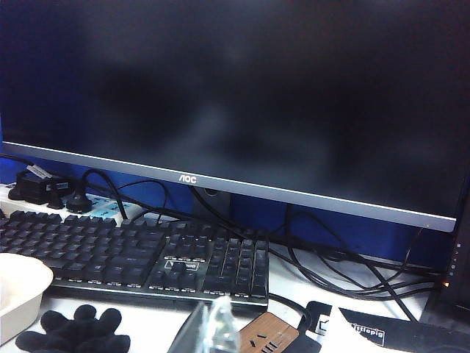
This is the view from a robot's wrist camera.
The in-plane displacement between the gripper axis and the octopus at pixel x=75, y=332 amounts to 136 mm left and 187 mm down.
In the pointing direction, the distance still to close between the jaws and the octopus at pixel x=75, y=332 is 112 mm.
